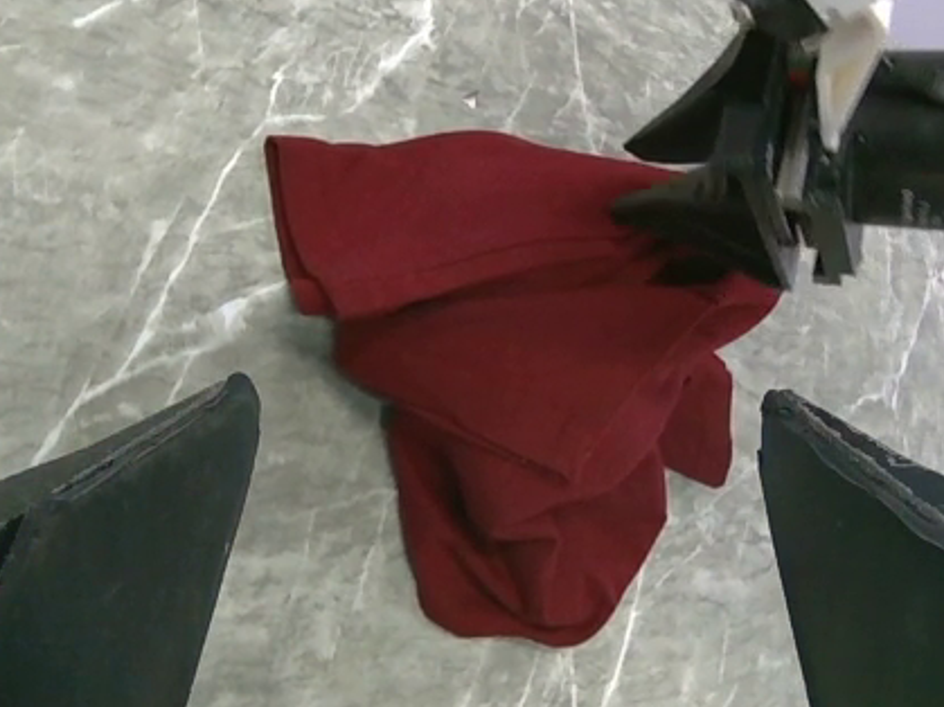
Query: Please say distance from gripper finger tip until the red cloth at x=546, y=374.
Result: Around 20 centimetres.
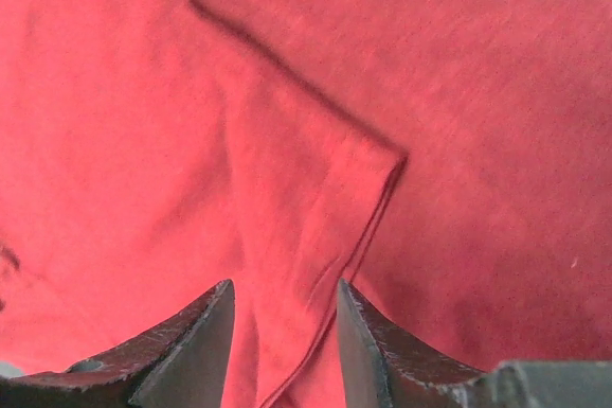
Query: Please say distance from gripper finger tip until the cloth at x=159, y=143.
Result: Around 10 centimetres.
